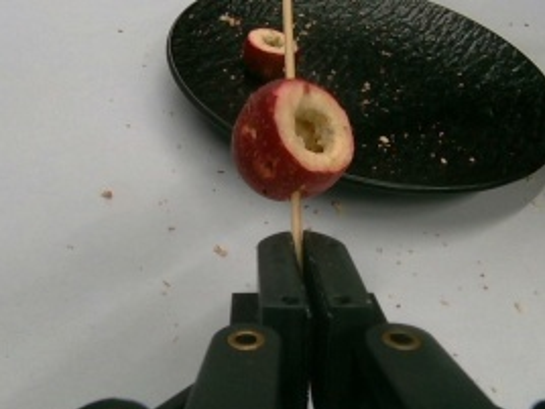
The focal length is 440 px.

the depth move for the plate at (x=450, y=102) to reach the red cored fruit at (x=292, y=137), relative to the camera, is closer
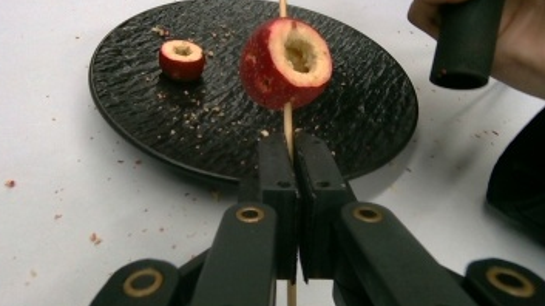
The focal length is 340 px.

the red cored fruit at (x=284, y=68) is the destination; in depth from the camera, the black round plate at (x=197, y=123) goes closer
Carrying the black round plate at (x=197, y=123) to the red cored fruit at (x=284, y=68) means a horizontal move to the right in the frame.
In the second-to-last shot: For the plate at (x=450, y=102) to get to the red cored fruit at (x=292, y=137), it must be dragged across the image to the left.
